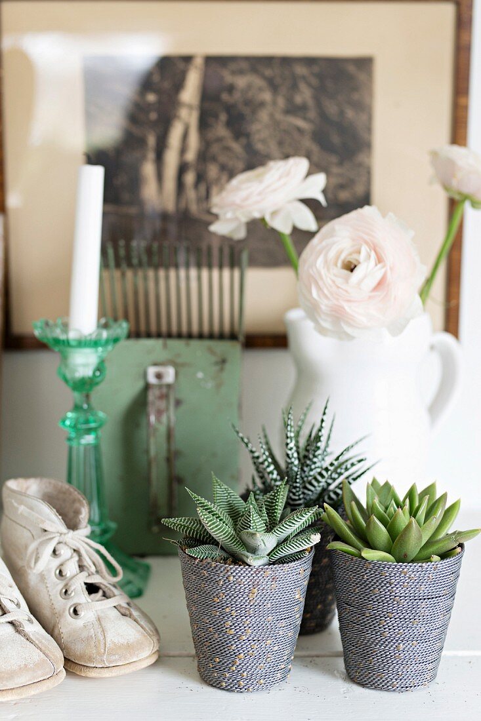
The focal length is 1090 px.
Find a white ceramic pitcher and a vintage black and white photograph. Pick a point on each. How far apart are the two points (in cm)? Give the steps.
White ceramic pitcher: at (377, 390), depth ≈ 84.6 cm
Vintage black and white photograph: at (222, 137), depth ≈ 97.4 cm
Difference in the image plane ≈ 25.5 cm
Depth difference = 97.4 - 84.6 = 12.8 cm
Total distance = √(difference in the image plane² + depth difference²) = √(25.5² + 12.8²) = 28.5 cm
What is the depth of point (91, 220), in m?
0.85
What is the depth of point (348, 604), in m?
0.73
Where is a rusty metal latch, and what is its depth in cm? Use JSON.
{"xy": [161, 442], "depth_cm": 92.2}
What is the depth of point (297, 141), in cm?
97.6
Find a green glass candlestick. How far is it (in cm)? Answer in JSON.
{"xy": [90, 426], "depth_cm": 87.2}
